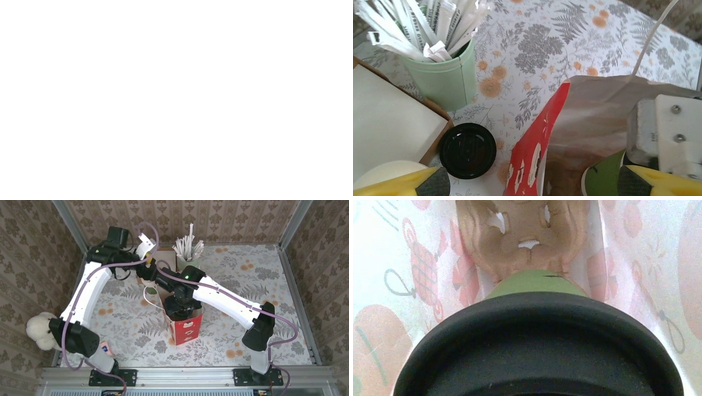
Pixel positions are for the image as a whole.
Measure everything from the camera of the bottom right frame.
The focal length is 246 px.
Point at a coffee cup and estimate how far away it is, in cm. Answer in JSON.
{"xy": [538, 349], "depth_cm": 5.4}
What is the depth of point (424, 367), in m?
0.064
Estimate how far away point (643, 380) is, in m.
0.059
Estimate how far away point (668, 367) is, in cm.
6.2
